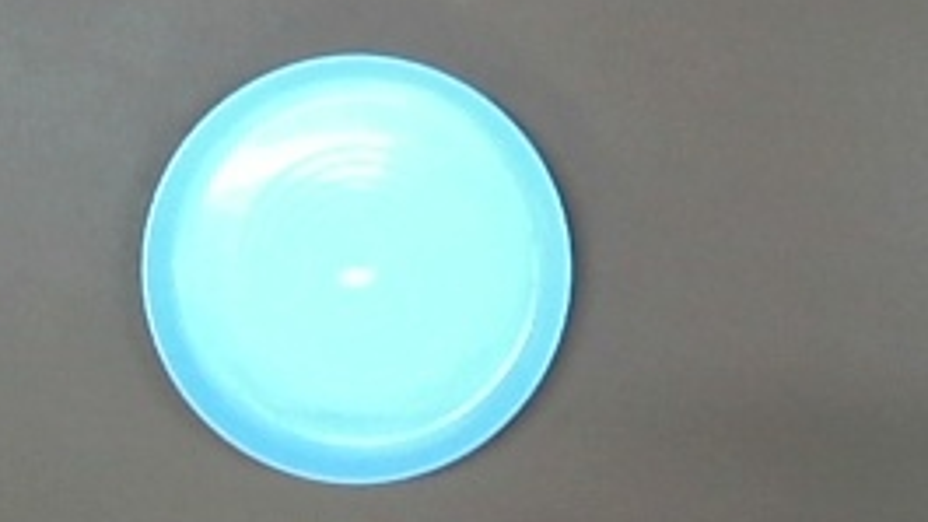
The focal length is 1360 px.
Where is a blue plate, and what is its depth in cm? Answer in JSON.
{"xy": [358, 243], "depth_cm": 60.0}
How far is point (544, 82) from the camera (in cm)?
60.5
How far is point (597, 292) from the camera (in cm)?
60.7
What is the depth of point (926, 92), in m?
0.61
